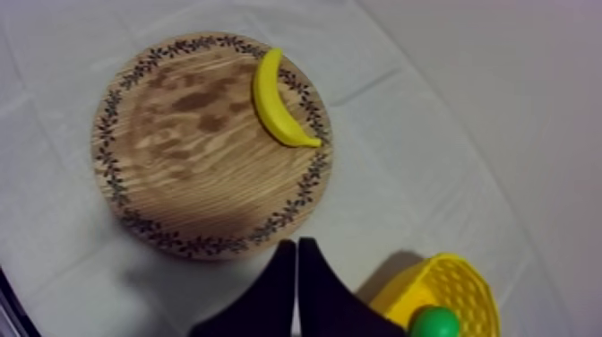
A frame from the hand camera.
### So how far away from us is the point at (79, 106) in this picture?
approx. 36.3 cm

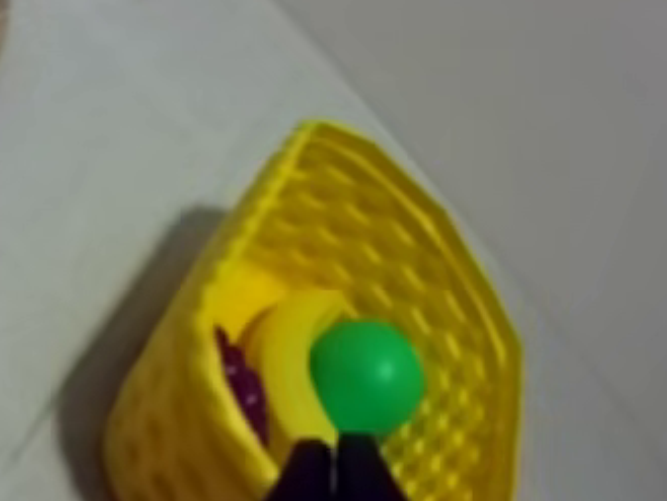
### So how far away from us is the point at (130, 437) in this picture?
approx. 28.0 cm

